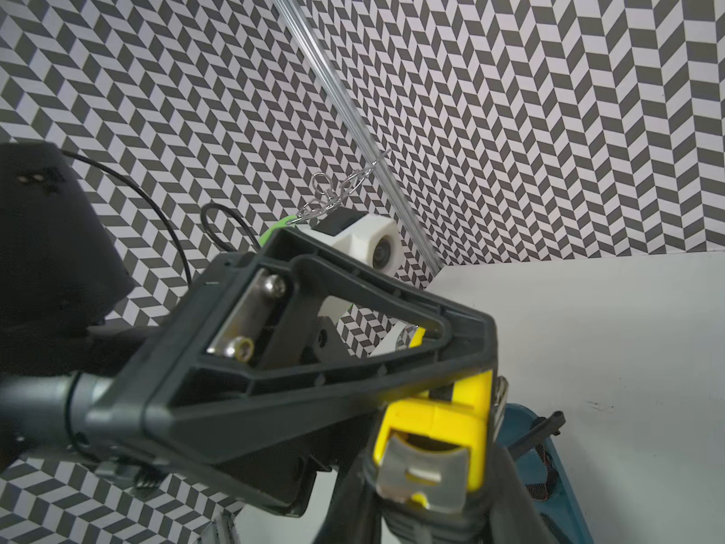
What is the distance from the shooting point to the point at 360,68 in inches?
25.24

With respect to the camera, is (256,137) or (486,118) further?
(256,137)

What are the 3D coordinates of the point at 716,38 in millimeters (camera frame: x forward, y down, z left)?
(284, -239, -383)

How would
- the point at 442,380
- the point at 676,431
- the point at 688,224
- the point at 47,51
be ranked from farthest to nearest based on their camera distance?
the point at 47,51 > the point at 688,224 > the point at 676,431 > the point at 442,380

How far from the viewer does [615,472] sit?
26.5 cm

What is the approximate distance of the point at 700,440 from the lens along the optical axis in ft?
0.789

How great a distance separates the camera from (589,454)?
0.290 meters

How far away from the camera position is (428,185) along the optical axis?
69.5cm

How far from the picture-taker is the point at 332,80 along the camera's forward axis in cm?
70.1

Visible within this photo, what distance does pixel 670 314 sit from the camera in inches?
13.62

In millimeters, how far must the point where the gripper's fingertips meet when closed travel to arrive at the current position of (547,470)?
314

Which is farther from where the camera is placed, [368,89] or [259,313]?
[368,89]

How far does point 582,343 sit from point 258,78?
0.733 meters

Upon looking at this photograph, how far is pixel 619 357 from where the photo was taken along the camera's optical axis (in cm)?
34.7

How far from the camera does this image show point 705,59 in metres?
0.296

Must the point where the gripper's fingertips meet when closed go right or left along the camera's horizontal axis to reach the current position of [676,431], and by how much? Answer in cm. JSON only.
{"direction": "right", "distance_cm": 29.9}

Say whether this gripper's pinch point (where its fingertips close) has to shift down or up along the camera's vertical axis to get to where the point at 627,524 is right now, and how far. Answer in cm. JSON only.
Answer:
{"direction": "down", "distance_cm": 15.7}

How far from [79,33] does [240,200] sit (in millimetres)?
288

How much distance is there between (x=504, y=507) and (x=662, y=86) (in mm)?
513

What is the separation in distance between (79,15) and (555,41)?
0.683 m

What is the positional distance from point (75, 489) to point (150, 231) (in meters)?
0.378

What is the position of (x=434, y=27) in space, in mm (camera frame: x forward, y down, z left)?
(484, -365, -118)

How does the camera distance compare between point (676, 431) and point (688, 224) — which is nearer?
point (676, 431)

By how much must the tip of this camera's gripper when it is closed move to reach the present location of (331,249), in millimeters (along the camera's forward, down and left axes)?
(16, -61, 24)

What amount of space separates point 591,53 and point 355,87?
45.2 centimetres

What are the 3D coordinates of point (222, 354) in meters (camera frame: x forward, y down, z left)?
(0.088, 0.021, 0.037)

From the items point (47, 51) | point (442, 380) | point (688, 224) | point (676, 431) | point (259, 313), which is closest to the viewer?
point (442, 380)
